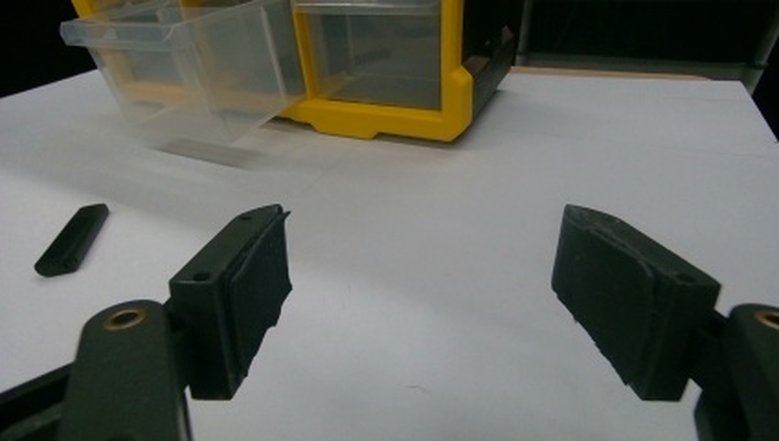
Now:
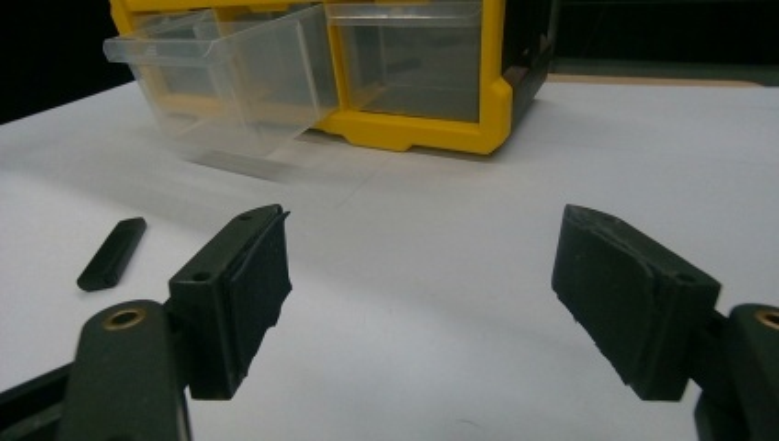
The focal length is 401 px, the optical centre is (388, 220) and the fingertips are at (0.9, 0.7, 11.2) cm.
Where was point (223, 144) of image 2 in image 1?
[188, 131]
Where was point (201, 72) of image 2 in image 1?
[166, 58]
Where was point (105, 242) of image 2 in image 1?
[65, 228]
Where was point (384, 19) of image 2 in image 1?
[348, 6]
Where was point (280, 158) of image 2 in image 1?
[246, 146]
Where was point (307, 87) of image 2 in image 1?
[274, 75]
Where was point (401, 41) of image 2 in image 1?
[371, 32]
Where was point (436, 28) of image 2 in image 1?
[403, 18]
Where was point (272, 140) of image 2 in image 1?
[239, 128]
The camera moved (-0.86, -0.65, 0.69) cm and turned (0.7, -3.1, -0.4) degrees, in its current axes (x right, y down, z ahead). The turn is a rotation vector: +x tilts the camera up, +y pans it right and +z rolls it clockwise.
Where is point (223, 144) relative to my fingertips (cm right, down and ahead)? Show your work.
Same point in image 1: (188, 131)
Lens distortion: small
Corrected for the turn = (188, 131) rotated by (-0.7, 3.1, 0.4) degrees = (215, 137)
Parallax in x = 215 - 223 = -8 px, too small to triangulate
Depth by eye ≈ 29.0 cm
Right of the camera = (x - centre x) × depth / focal length = (223 - 388) × 29.0 / 401 = -11.9 cm
Down from the camera = (y - centre y) × depth / focal length = (144 - 220) × 29.0 / 401 = -5.5 cm
Offset = (right, down, depth) - fingertips = (-11.9, -5.5, 29.0) - (0.9, 0.7, 11.2) = (-12.8, -6.2, 17.8) cm
Between the fingers? no
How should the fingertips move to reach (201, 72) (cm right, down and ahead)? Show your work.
Same point in image 1: (166, 58)
Lens distortion: small
Corrected for the turn = (166, 58) rotated by (-0.7, 3.1, 0.4) degrees = (196, 67)
Parallax in x = 196 - 201 = -5 px, too small to triangulate
Depth by eye ≈ 25.2 cm
Right of the camera ≈ -11.9 cm
Down from the camera ≈ -9.4 cm
Offset = (right, down, depth) - fingertips = (-11.9, -9.4, 25.2) - (0.9, 0.7, 11.2) = (-12.8, -10.1, 14.0) cm
Between the fingers? no
